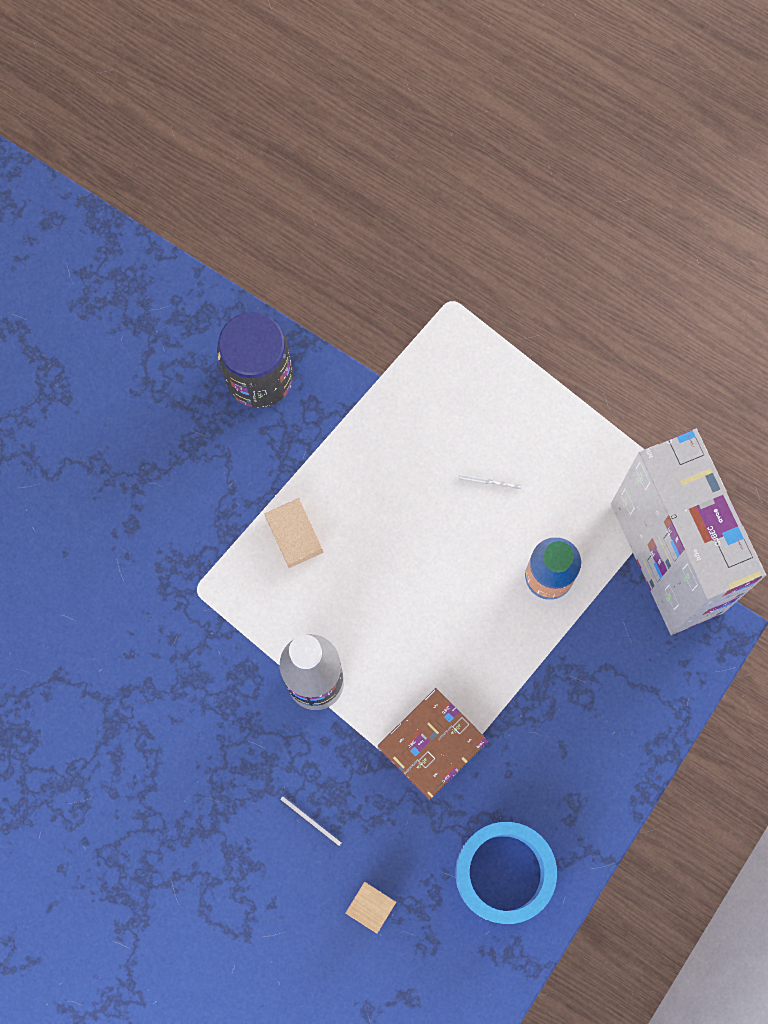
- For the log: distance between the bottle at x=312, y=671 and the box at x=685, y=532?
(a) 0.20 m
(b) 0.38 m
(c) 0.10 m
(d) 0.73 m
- b
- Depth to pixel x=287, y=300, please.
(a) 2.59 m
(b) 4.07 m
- a
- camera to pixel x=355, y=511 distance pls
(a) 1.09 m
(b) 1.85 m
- b
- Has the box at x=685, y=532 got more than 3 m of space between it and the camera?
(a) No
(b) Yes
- a
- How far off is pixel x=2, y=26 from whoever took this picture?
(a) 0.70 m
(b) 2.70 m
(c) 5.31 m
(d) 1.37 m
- b
